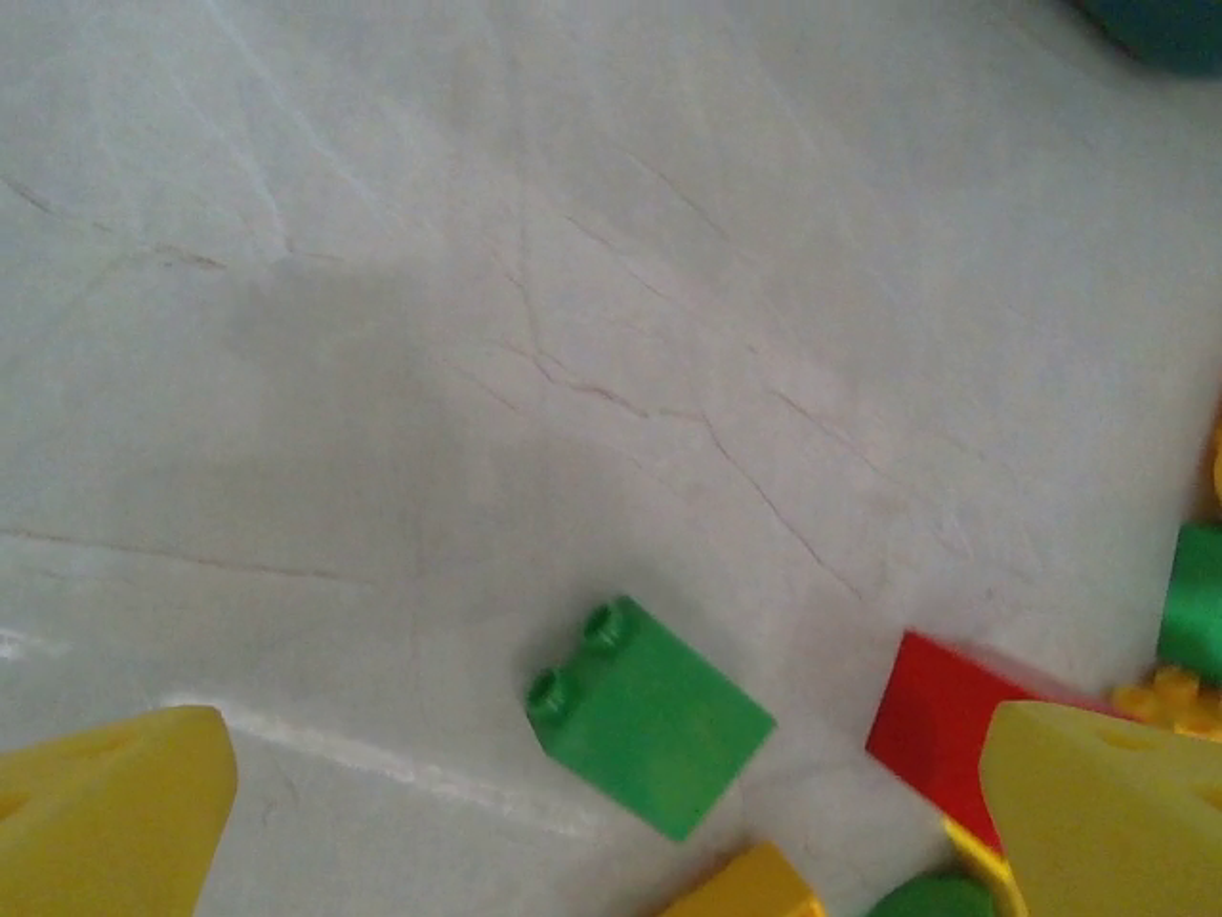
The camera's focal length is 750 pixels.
If the image is rotated 180 degrees, which side of the green brick located at 650,719 does the red brick located at 946,719 end up on: left or right? left
Suppose the camera faces due south. Is the red brick located at 946,719 on the west or east side of the green brick located at 650,719? west
